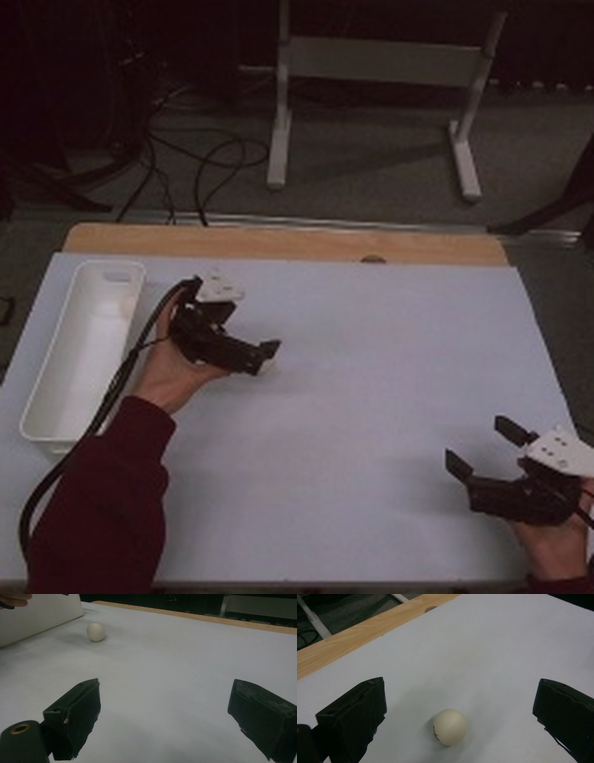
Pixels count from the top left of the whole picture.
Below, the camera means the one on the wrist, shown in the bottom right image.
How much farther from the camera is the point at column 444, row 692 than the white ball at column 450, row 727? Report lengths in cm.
6.3
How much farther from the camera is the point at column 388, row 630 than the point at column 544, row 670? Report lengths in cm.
7.7
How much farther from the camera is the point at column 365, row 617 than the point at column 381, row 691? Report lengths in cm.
124.3
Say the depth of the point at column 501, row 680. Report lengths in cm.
23.7
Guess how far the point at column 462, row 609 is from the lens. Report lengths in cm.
34.9
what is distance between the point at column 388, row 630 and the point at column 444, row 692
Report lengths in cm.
20.6
